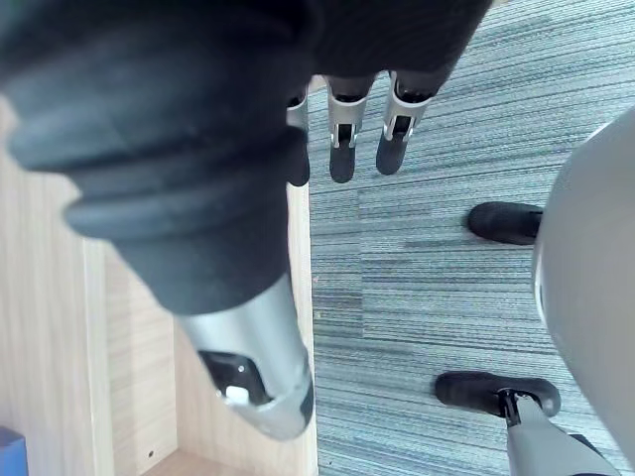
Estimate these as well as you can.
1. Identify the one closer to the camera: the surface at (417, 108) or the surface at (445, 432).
The surface at (417, 108)
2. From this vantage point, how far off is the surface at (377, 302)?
608 mm
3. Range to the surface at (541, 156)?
493 mm
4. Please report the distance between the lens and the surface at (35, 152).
47 mm
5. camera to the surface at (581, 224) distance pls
143 mm
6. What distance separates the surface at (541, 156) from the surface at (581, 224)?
455 mm
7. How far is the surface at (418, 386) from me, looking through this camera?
577 mm
